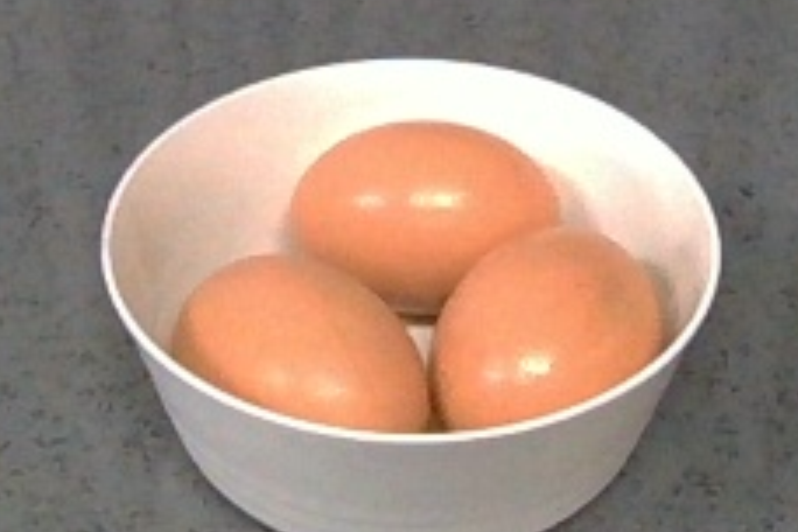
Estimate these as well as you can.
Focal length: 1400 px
Measure the width of the egg at column 554, row 320 from the image.
Options: 1.4 centimetres | 4.4 centimetres | 2.5 centimetres
4.4 centimetres

Tell me the distance from the viewpoint to the white bowl at column 197, row 204.
Options: 29.5 centimetres | 56.7 centimetres | 15.3 centimetres
29.5 centimetres

I want to know how far the egg at column 554, row 320 is from the camera.
Options: 25.2 centimetres | 100.3 centimetres | 200.0 centimetres | 50.3 centimetres
25.2 centimetres

